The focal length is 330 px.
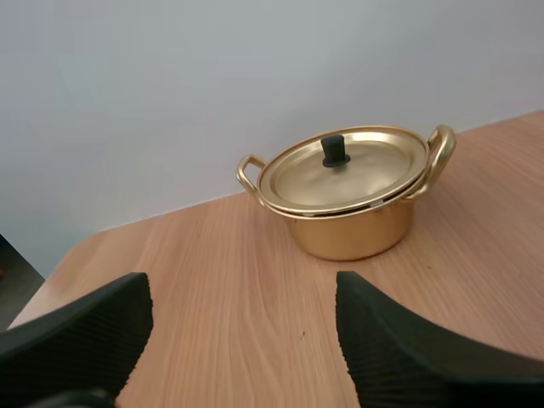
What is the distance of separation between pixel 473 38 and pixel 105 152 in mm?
510

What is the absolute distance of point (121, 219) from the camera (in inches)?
20.69

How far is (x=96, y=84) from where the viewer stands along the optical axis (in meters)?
0.419

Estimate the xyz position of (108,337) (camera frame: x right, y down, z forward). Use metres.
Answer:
(-0.046, 0.037, 0.090)

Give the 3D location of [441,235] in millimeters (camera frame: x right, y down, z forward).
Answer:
(155, 31, 312)

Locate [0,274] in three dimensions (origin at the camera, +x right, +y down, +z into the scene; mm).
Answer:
(-1491, 386, 1759)

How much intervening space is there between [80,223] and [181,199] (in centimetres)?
17.3

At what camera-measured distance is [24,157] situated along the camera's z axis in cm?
46.4

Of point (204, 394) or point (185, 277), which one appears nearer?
point (204, 394)

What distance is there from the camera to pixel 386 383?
0.244 ft

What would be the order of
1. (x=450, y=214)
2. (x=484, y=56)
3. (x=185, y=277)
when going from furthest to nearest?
(x=484, y=56) > (x=185, y=277) > (x=450, y=214)

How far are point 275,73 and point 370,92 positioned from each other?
12.7cm

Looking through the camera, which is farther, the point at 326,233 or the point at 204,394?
the point at 326,233

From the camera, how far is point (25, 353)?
0.064 m

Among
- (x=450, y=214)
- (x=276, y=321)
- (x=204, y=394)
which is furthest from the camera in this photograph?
(x=450, y=214)

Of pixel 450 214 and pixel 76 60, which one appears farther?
pixel 76 60

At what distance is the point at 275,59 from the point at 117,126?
231mm

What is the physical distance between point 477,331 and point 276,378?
145 mm

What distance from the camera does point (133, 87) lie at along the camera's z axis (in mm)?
422

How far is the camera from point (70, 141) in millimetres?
455

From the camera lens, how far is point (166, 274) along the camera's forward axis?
38.6 centimetres

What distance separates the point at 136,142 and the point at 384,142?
33.1 centimetres

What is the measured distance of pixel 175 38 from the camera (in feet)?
1.297
